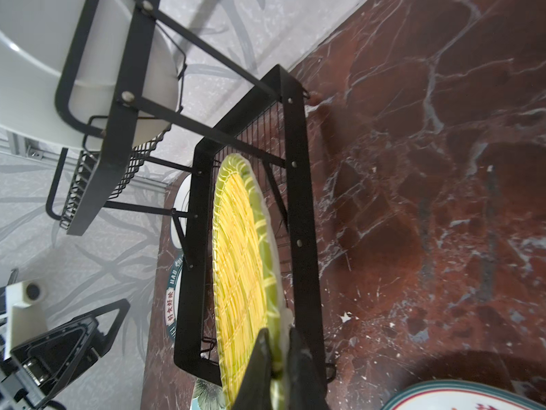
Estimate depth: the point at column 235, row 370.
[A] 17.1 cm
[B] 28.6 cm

[A] 17.1 cm

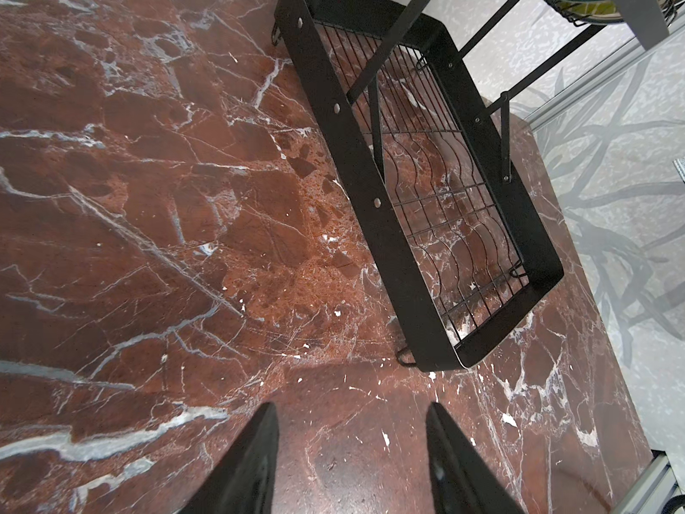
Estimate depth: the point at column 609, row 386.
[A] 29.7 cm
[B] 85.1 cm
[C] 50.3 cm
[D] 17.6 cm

[C] 50.3 cm

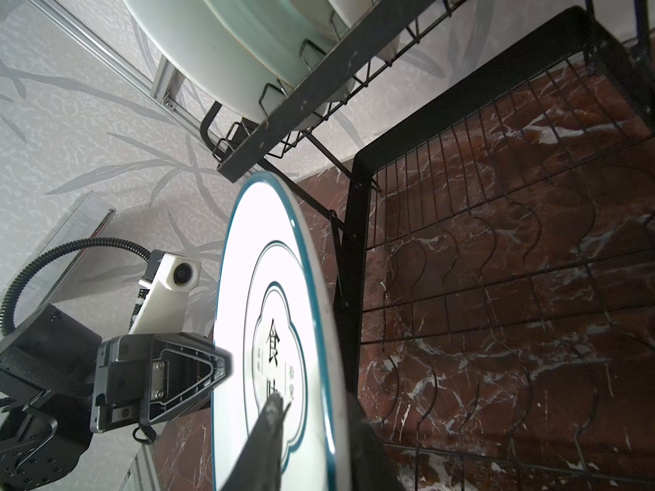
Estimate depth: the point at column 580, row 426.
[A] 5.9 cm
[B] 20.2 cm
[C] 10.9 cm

[B] 20.2 cm

